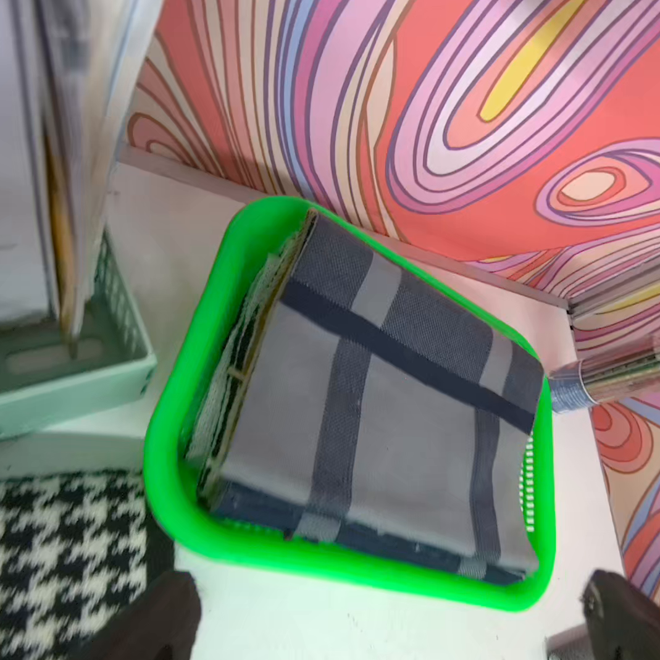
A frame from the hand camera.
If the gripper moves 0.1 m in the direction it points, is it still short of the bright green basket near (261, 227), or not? yes
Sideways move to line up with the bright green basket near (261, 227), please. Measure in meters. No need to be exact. left by 0.10 m
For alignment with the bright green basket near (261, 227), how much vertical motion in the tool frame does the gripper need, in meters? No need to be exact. up by 0.03 m
